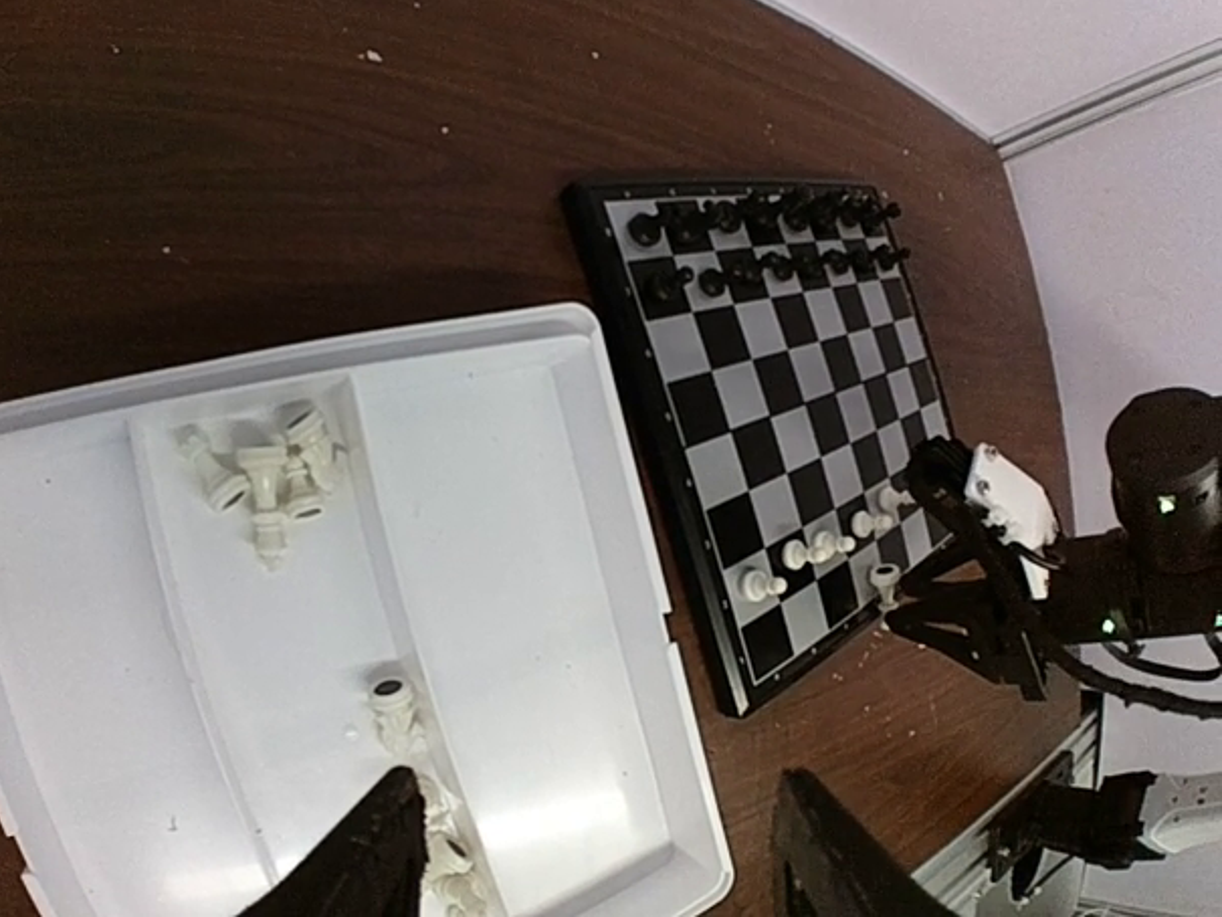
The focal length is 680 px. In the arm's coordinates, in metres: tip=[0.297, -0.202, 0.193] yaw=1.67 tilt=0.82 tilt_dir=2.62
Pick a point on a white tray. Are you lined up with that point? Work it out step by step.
White tray: at (160, 693)
Going straight down, the gripper lands at: (359, 672)
Error right in the picture ≈ -0.079 m
Error up in the picture ≈ -0.011 m
Picture right, in the arm's axes = (cos(yaw), sin(yaw)) = (cos(1.67), sin(1.67)) = (-0.099, 0.995)
Picture up, in the arm's axes = (-sin(yaw), cos(yaw)) = (-0.995, -0.099)
Move = error right * picture right + error up * picture up = -0.079 * (-0.099, 0.995) + (-0.011) * (-0.995, -0.099) = (0.019, -0.078) m
New position = tip + move = (0.297, -0.202) + (0.019, -0.078) = (0.316, -0.280) m
Length of the move = sqrt(0.019^2 + (-0.078)^2) = 0.080 m
Lined up (within 0.02 m)? 0.080 >= 0.02, so no
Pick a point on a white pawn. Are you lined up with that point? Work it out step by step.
White pawn: at (758, 584)
Going straight down, the gripper lands at: (359, 672)
Error right in the picture ≈ 0.192 m
Error up in the picture ≈ 0.037 m
Picture right, in the arm's axes = (cos(yaw), sin(yaw)) = (cos(1.67), sin(1.67)) = (-0.099, 0.995)
Picture up, in the arm's axes = (-sin(yaw), cos(yaw)) = (-0.995, -0.099)
Move = error right * picture right + error up * picture up = 0.192 * (-0.099, 0.995) + 0.037 * (-0.995, -0.099) = (-0.056, 0.187) m
New position = tip + move = (0.297, -0.202) + (-0.056, 0.187) = (0.241, -0.015) m
Length of the move = sqrt((-0.056)^2 + 0.187^2) = 0.195 m
Lined up (within 0.02 m)? 0.195 >= 0.02, so no
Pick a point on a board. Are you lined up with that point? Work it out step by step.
Board: at (780, 380)
Going straight down, the gripper lands at: (359, 672)
Error right in the picture ≈ 0.217 m
Error up in the picture ≈ 0.149 m
Picture right, in the arm's axes = (cos(yaw), sin(yaw)) = (cos(1.67), sin(1.67)) = (-0.099, 0.995)
Picture up, in the arm's axes = (-sin(yaw), cos(yaw)) = (-0.995, -0.099)
Move = error right * picture right + error up * picture up = 0.217 * (-0.099, 0.995) + 0.149 * (-0.995, -0.099) = (-0.170, 0.201) m
New position = tip + move = (0.297, -0.202) + (-0.170, 0.201) = (0.127, -0.001) m
Length of the move = sqrt((-0.170)^2 + 0.201^2) = 0.263 m
Lined up (within 0.02 m)? 0.263 >= 0.02, so no
